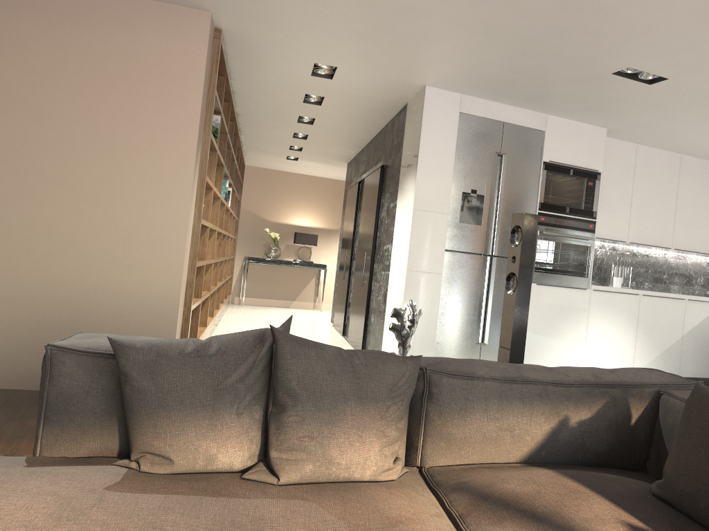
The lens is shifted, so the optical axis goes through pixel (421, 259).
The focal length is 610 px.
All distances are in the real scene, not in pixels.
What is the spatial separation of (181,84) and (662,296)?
4.80 m

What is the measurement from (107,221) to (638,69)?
3.62 metres

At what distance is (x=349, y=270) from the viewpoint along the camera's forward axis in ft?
25.9

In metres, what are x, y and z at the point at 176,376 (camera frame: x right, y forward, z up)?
(-0.62, 1.55, -0.30)

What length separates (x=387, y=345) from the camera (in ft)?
17.7

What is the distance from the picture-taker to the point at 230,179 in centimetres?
732

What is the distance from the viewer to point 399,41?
4124 mm

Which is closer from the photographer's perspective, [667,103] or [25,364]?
[25,364]

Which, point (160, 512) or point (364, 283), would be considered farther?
point (364, 283)

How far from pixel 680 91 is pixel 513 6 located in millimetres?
1815

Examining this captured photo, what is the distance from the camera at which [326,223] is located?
1155 cm

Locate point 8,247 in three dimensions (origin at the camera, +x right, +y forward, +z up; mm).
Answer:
(-2491, 3676, 74)

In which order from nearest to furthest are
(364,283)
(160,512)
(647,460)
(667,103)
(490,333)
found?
(160,512), (647,460), (667,103), (490,333), (364,283)

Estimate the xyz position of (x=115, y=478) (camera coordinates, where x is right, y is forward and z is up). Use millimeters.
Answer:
(-713, 1417, -511)

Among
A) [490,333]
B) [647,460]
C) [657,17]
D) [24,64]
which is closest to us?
[647,460]

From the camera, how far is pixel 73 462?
155 cm

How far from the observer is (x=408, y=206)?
17.0 ft

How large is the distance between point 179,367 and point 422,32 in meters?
3.00

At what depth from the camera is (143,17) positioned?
3.84m

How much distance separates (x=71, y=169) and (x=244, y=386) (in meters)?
2.90

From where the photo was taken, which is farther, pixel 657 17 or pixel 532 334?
pixel 532 334

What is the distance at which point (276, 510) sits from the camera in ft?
4.40

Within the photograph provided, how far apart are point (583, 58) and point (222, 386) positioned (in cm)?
341
